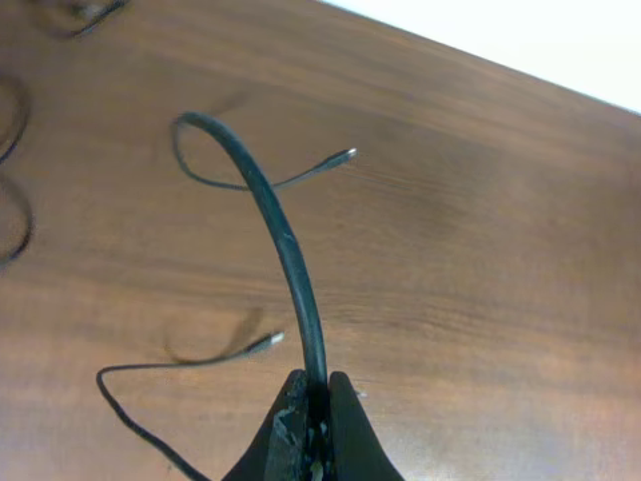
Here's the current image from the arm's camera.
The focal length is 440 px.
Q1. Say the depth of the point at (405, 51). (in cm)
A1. 61.2 centimetres

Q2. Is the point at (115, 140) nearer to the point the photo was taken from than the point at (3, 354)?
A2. no

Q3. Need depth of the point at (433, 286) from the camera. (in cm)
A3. 53.6 centimetres

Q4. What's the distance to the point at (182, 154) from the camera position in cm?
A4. 48.0 centimetres

